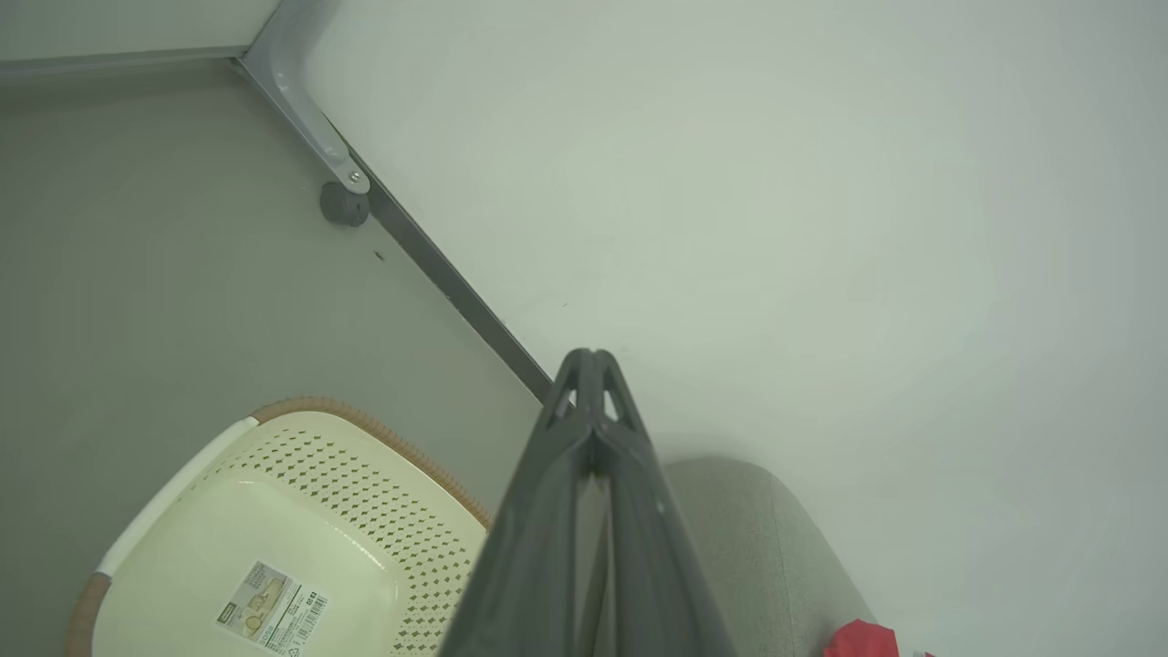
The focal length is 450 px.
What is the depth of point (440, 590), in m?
0.472
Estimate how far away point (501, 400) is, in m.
0.778
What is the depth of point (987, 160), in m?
0.480
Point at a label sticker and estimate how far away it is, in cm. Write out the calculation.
Pixel: (274, 610)
Opposite edges: (235, 592), (313, 630)
Size in pixels = √((313 - 235)² + (630 - 592)²) = 87 px
Actual size ≈ 8.0 cm
Distance from the camera = focal length · actual size / size in pixels = 450 · 8.0 / 87 = 41.4 cm
